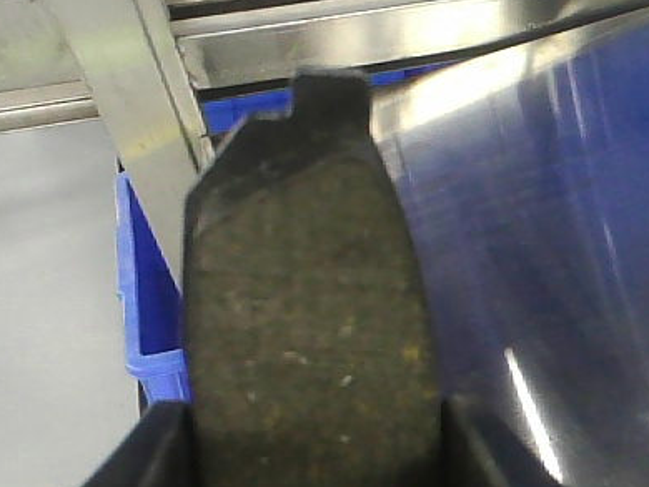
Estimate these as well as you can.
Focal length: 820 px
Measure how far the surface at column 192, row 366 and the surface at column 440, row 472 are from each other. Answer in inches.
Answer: 1.5 in.
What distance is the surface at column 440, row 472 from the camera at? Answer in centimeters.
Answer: 11.3 cm.
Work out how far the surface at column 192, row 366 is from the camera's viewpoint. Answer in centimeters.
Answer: 11.2 cm.
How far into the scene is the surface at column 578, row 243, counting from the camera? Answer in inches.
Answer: 16.8 in.
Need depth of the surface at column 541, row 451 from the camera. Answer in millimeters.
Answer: 343 mm.
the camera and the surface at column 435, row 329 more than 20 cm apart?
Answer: Yes.
